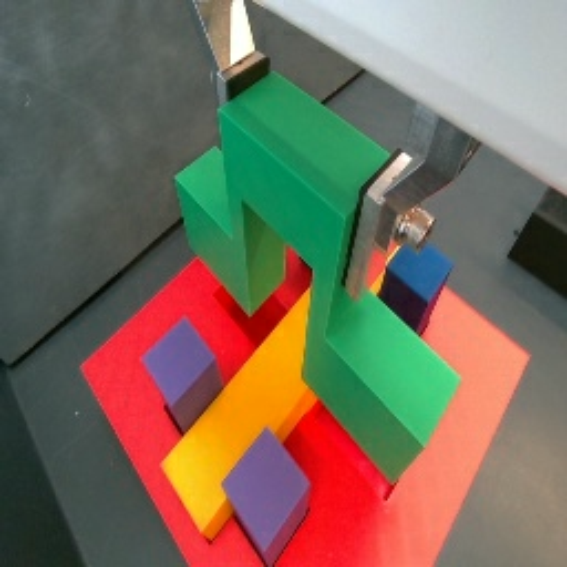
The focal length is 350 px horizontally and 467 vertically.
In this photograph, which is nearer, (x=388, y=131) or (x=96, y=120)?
(x=96, y=120)

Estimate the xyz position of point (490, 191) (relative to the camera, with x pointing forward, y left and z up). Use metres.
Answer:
(0.396, -0.246, 0.082)

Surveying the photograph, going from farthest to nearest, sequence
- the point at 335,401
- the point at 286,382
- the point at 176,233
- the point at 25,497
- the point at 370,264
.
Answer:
the point at 176,233 > the point at 25,497 > the point at 286,382 > the point at 335,401 > the point at 370,264

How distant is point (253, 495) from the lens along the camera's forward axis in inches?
6.16

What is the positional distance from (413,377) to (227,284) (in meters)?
0.121

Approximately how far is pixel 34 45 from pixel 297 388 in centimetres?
32.7

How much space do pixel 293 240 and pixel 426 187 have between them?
5.7 cm

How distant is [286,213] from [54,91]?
0.985 ft

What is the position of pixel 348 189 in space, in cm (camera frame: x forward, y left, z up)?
(11.8, -2.5, 2.5)

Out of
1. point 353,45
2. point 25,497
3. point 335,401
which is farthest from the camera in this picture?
point 25,497

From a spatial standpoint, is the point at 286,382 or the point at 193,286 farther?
the point at 193,286

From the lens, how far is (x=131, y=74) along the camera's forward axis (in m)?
0.351

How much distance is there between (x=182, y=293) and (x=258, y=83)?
161 mm

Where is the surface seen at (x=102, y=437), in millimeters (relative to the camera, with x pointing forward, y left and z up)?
(281, 142, -93)

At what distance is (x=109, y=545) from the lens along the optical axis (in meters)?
0.244

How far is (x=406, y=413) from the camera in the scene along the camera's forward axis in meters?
0.143

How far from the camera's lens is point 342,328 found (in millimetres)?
161

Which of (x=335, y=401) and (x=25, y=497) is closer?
(x=335, y=401)

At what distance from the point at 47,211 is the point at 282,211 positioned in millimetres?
282

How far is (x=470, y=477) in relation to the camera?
0.208 meters

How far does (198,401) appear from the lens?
19.9 cm

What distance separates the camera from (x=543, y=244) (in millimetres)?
319

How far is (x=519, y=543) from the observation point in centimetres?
23.8
